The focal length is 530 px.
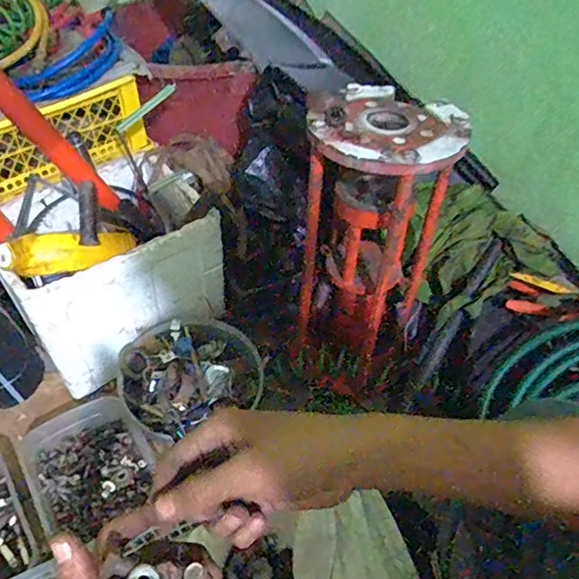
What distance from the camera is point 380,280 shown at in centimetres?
80.1

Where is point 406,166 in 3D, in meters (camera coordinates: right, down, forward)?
(0.134, -0.140, 0.622)

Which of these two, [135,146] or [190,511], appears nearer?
[190,511]

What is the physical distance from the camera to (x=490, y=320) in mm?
859

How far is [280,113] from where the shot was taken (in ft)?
2.853

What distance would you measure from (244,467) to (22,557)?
608mm

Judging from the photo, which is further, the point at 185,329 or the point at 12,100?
the point at 185,329

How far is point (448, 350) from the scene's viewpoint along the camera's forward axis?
2.915ft

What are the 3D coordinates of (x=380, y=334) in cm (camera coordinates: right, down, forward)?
(15.3, 7.7, 89.1)

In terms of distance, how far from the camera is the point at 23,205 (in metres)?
0.861

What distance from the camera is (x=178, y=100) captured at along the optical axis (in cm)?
100.2

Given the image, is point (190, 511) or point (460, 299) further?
point (460, 299)

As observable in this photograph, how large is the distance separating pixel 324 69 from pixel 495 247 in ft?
1.384

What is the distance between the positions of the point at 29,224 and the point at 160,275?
0.246 metres

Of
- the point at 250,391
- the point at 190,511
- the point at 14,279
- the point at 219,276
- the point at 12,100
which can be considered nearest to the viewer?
the point at 190,511

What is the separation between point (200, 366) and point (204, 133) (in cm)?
46.6

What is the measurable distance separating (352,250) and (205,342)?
11.24 inches

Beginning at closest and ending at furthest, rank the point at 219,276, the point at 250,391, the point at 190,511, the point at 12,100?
the point at 190,511 → the point at 12,100 → the point at 250,391 → the point at 219,276

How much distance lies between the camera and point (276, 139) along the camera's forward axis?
88.4 centimetres

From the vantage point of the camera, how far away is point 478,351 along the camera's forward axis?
2.836 feet

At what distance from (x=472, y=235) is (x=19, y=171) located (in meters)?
0.758

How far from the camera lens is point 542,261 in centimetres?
88.0

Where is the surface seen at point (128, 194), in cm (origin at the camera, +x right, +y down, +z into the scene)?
(-29.3, -17.1, 95.3)
